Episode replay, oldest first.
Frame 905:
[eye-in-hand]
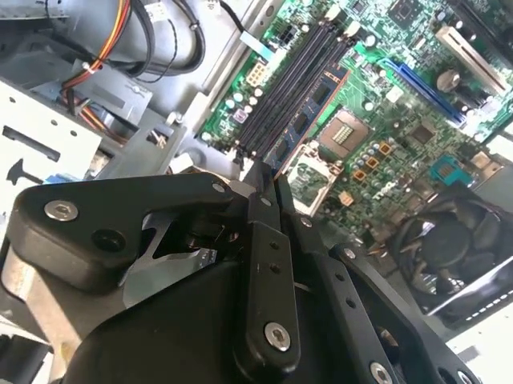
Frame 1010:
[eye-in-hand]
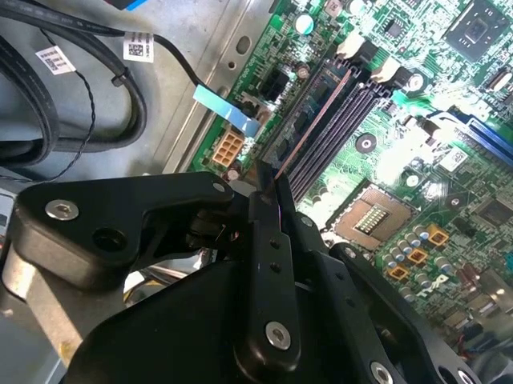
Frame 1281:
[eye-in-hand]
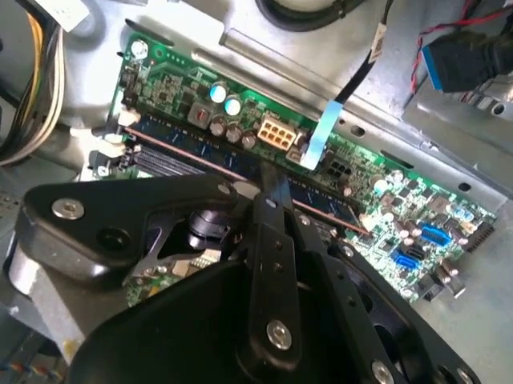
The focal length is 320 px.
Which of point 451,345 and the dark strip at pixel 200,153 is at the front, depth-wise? The dark strip at pixel 200,153
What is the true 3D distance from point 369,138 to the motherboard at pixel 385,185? Roughly 1.2 in
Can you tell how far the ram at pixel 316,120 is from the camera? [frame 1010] Roughly 6.6 in
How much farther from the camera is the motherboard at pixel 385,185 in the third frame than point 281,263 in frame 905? 3.9 in
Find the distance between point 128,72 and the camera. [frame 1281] Roughly 6.3 in
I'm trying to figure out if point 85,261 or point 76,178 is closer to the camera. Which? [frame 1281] Point 85,261
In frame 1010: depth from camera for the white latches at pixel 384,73 Roughly 5.7 in
